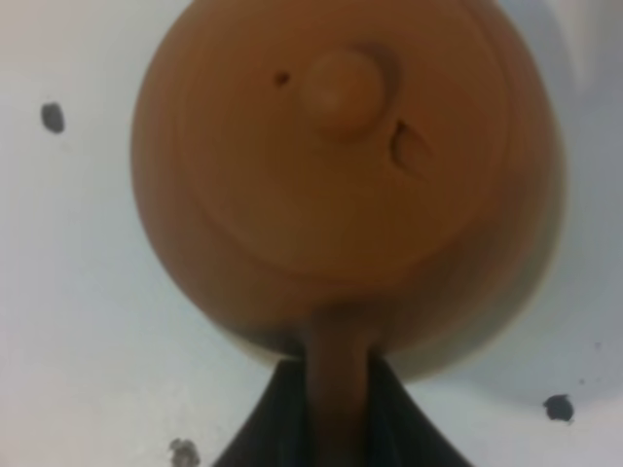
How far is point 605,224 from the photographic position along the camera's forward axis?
0.548 ft

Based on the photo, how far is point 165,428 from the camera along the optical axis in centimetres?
18.1

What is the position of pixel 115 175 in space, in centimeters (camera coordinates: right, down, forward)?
(-6.0, -1.8, 17.9)

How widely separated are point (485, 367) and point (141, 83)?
13.0 centimetres

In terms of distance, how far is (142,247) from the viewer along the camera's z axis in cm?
17.8

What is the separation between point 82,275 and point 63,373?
0.03 meters

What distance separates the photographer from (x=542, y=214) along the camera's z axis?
0.541 ft

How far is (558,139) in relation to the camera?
0.543 ft

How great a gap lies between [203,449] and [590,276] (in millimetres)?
124

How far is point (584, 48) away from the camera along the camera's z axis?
0.17 meters

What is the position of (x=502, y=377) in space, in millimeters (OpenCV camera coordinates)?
(54, 41, 172)

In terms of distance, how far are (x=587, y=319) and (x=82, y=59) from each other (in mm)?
165

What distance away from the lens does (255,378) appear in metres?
0.18

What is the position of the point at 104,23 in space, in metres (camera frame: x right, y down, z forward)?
(-0.062, -0.063, 0.178)

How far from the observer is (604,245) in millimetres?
167

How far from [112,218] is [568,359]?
0.14m

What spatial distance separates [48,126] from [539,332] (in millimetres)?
156

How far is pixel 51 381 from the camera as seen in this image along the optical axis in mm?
183
